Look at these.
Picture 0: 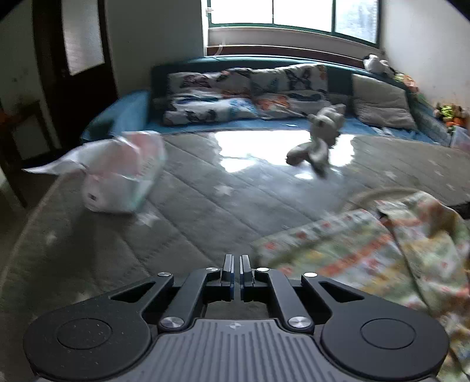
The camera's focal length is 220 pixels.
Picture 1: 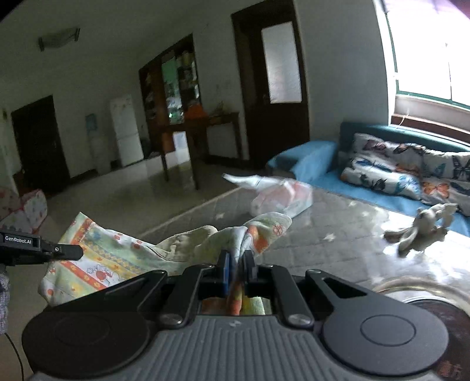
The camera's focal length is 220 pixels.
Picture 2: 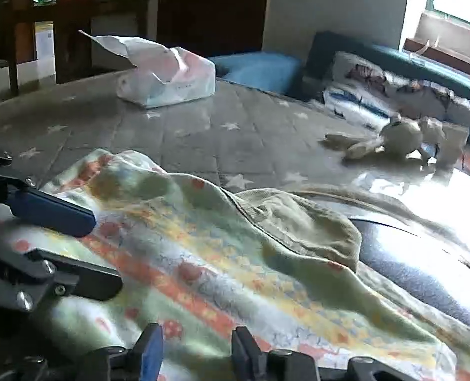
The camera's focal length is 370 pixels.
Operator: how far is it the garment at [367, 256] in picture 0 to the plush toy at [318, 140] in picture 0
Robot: approx. 20.8 centimetres
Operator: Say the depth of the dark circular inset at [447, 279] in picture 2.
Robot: approx. 24.6 centimetres
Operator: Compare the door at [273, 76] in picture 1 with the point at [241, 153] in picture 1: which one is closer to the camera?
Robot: the door at [273, 76] in picture 1
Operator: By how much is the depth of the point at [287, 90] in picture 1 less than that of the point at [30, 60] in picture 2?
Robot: 147.1 centimetres
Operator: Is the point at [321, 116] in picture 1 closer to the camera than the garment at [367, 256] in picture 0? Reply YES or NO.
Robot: NO
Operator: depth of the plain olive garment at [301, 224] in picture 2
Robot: approx. 25.5 centimetres
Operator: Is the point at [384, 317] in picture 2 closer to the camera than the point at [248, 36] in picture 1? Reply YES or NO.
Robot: YES
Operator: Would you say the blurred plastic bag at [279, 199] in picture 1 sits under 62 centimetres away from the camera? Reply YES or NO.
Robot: YES
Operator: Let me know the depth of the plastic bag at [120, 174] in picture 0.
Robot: approx. 22.6 centimetres
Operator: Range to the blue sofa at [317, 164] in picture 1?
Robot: approx. 139.1 centimetres
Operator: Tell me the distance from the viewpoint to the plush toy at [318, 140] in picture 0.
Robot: approx. 32.6 centimetres
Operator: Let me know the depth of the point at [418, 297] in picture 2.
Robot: approx. 22.6 centimetres
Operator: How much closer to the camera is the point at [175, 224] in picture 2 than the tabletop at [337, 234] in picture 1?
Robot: 16.1 centimetres
